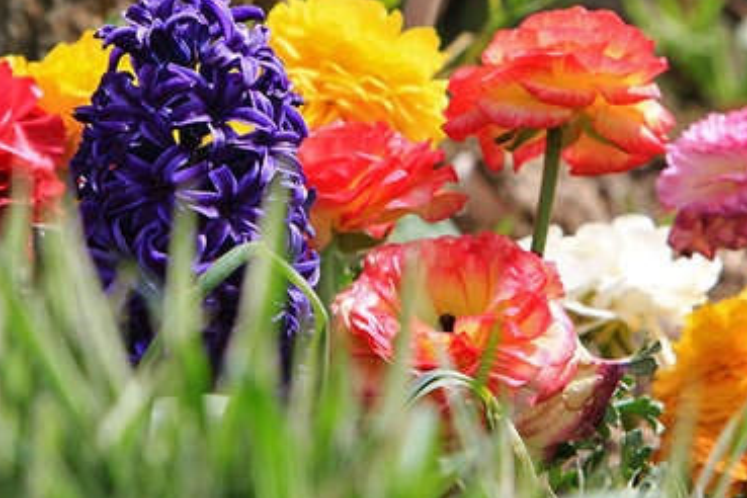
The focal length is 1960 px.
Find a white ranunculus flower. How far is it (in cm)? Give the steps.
Position in the image: (630, 274)
Edges: (527, 243), (707, 296)
Size in pixels = sqrt((707 - 527)^2 + (296 - 243)^2) = 188 px
Real size ≈ 6.8 cm
Distance from the camera = focal length * real size / size in pixels = 1960 * 6.8 / 188 = 70.9 cm
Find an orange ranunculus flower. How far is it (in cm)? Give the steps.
Position in the image: (482, 328)
Edges: (365, 266), (610, 395)
Size in pixels = sqrt((610 - 365)^2 + (395 - 266)^2) = 277 px
Real size ≈ 8.6 cm
Distance from the camera = focal length * real size / size in pixels = 1960 * 8.6 / 277 = 60.9 cm
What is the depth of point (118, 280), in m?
0.576
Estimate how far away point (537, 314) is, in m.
0.601
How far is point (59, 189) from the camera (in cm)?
63.1
